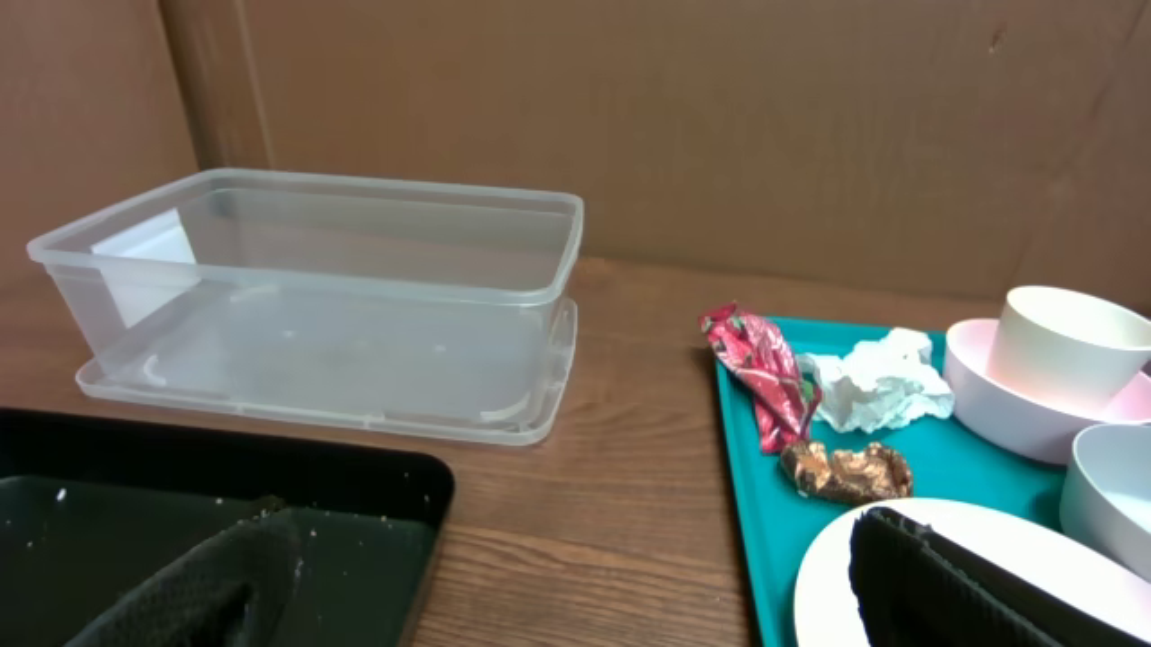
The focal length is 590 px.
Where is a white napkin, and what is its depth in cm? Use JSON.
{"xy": [882, 383], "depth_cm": 36.6}
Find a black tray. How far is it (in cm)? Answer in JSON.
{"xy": [121, 491], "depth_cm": 30.9}
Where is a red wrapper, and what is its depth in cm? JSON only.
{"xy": [745, 338], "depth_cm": 43.4}
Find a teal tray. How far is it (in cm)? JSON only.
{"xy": [964, 469], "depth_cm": 35.5}
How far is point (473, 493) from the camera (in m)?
0.326
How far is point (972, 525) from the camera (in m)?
0.289
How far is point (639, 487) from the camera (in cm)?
33.6
